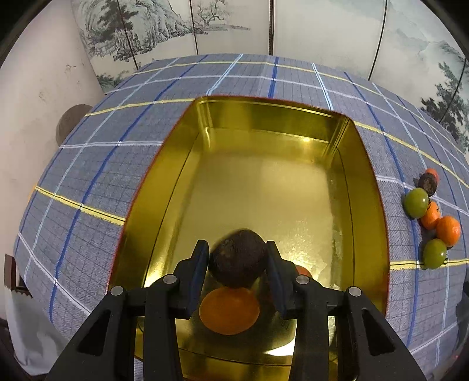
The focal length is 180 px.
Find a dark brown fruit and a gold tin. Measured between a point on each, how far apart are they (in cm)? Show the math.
Dark brown fruit: at (237, 261), depth ≈ 10.4 cm
Gold tin: at (369, 182), depth ≈ 11.9 cm
Offset in the image plane ≈ 12.2 cm
Depth offset = 11.9 − 10.4 = 1.5 cm
Distance = √(offset in the image plane² + depth offset²) = √(12.2² + 1.5²) = 12.3 cm
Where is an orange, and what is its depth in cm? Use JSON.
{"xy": [229, 311], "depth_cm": 9.6}
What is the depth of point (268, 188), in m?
0.168
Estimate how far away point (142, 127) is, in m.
0.233
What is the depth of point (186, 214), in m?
0.158
